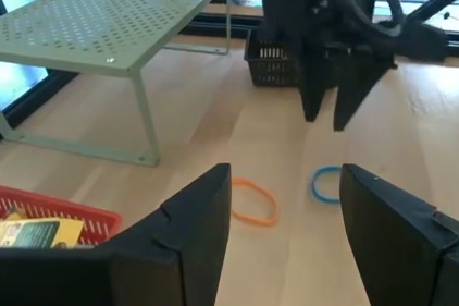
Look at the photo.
Looking down the gripper's axis, the fingertips are behind the black basket at pixel (272, 68) by forty-one centimetres.
